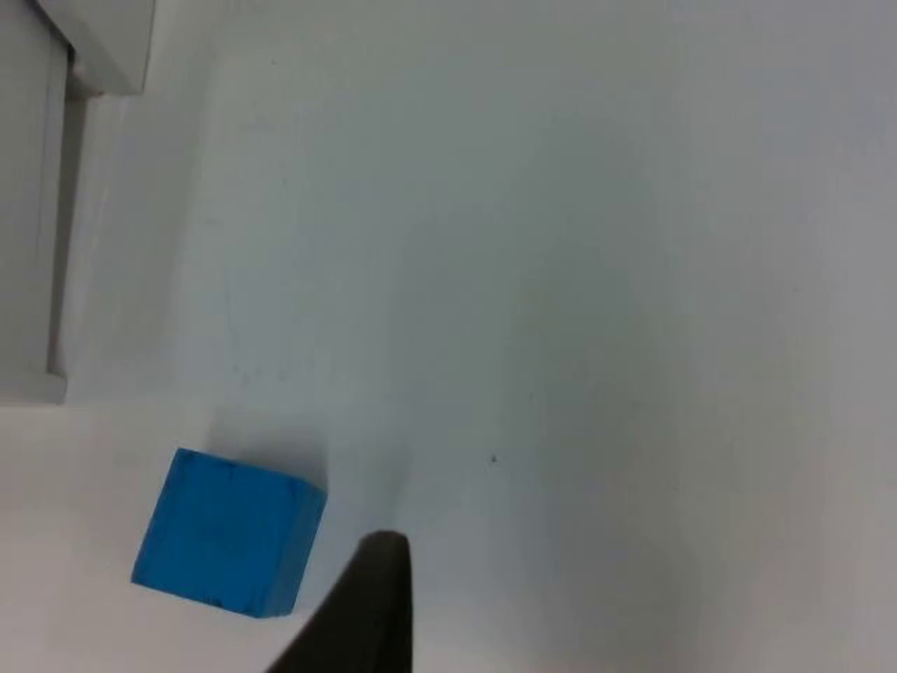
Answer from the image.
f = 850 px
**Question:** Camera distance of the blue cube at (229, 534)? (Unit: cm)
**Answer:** 29.8

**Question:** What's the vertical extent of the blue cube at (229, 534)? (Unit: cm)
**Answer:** 4.8

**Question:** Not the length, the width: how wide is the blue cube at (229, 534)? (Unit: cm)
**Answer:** 5.9

